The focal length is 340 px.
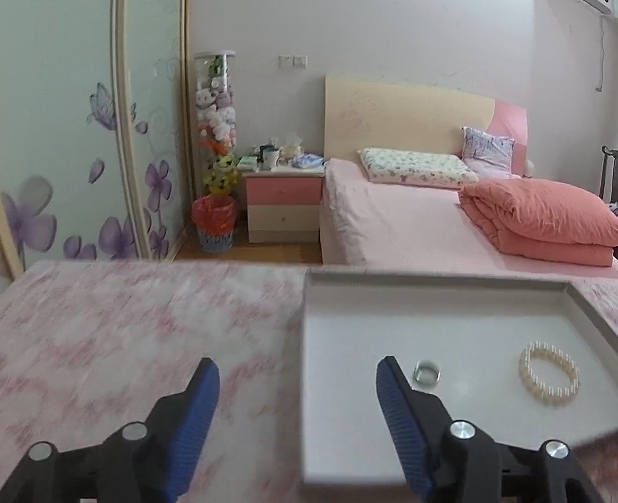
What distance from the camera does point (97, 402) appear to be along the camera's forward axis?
207 millimetres

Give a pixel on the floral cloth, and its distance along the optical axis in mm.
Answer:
[90, 364], 242 mm

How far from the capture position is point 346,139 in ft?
6.869

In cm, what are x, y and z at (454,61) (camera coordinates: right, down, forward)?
(99.3, -131.7, 192.6)

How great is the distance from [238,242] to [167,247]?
1.519 ft

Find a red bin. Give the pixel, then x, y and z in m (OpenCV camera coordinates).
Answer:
(214, 222), at (-0.542, -0.170, 1.915)

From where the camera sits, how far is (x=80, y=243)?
1015 millimetres

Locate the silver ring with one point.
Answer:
(428,371)

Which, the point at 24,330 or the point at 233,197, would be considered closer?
the point at 24,330

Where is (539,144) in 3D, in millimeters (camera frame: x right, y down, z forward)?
(1820, -891, 2154)

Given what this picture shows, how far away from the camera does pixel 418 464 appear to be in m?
0.068

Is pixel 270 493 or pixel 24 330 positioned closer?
pixel 270 493

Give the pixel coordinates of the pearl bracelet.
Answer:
[550,375]

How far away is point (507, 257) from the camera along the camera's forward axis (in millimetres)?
1143

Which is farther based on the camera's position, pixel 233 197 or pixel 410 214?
pixel 233 197

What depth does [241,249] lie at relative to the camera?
203.5 cm

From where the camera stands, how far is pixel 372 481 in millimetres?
142

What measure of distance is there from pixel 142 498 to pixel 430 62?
246.6cm

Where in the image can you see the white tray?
(333, 475)

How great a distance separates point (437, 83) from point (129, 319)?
2340 mm

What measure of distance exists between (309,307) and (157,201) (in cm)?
161.9

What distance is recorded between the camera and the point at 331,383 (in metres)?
0.245
